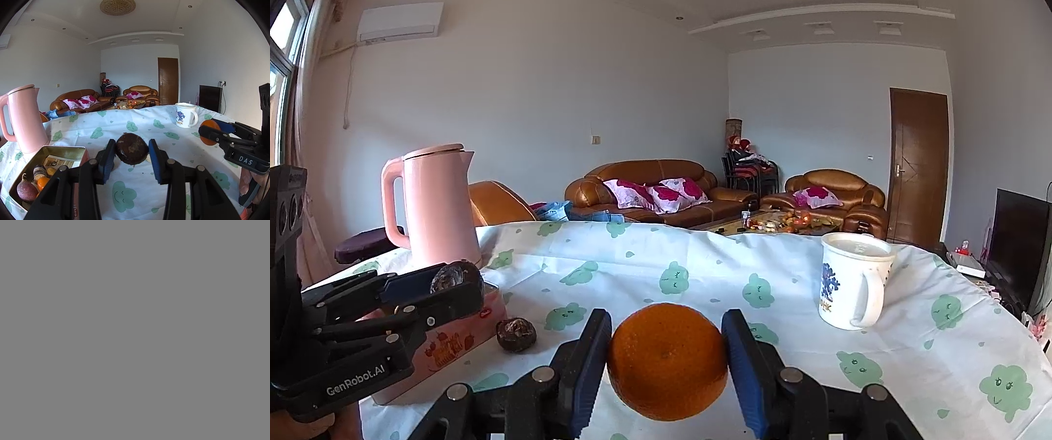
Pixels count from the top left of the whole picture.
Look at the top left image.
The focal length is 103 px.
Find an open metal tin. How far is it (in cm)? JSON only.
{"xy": [67, 148], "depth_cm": 21.6}
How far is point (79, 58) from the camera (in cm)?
288.1
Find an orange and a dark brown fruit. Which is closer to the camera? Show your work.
Orange: pixel (207, 122), depth ≈ 14.4 cm
Dark brown fruit: pixel (132, 151), depth ≈ 10.6 cm
Compare the depths: 10.6 < 14.4
Closer: dark brown fruit
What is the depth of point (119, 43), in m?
3.61
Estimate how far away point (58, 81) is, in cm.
221.4
